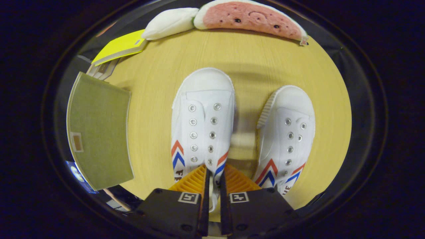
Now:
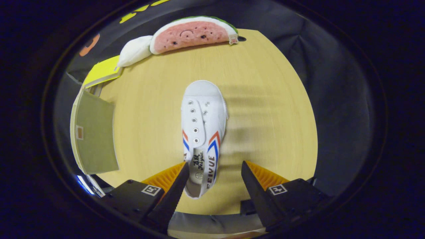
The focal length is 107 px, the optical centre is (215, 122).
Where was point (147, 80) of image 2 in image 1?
[188, 59]
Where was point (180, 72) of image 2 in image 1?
[245, 59]
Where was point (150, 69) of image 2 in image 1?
[191, 45]
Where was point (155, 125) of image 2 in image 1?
hidden
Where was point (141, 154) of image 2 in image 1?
[174, 171]
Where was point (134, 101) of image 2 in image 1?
[163, 88]
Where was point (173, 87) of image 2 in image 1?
[238, 79]
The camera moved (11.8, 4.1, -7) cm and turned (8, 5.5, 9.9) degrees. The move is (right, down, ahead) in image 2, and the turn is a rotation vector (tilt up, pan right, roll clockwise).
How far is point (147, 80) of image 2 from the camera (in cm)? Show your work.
Same point in image 1: (188, 59)
Lens distortion: too large to triangulate
Depth ~ 26.5 cm
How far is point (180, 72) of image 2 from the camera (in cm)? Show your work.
Same point in image 1: (245, 59)
Lens distortion: too large to triangulate
Depth ~ 25.9 cm
